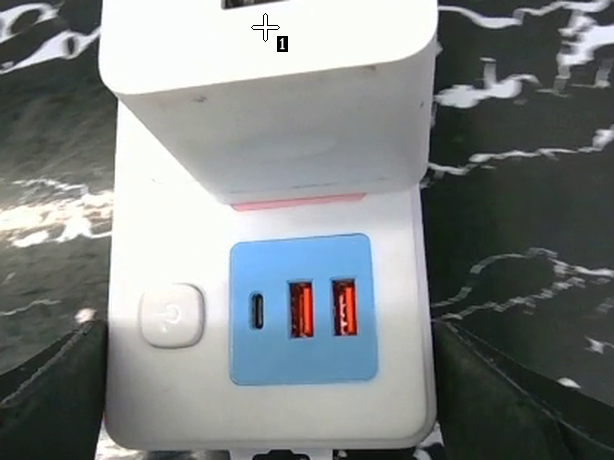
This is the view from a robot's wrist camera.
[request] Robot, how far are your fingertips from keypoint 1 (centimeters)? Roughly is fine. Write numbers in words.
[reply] Eight centimetres
